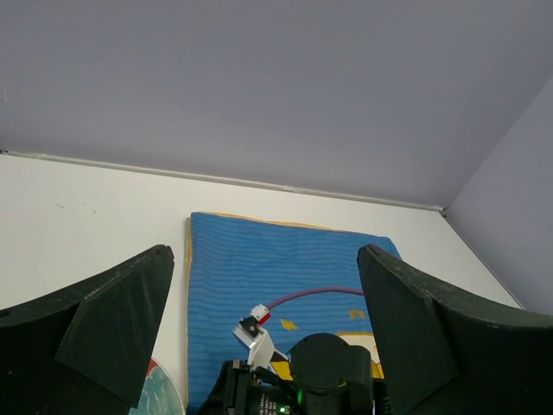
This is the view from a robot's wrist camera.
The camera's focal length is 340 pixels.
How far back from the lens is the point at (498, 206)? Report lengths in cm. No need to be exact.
about 91 cm
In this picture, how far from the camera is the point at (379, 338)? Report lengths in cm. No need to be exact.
about 12 cm
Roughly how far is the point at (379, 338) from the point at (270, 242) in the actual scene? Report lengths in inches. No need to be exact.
about 21 in
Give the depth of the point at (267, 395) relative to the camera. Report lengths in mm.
about 343 mm
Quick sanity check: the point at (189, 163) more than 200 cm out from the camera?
no
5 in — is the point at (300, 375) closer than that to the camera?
no
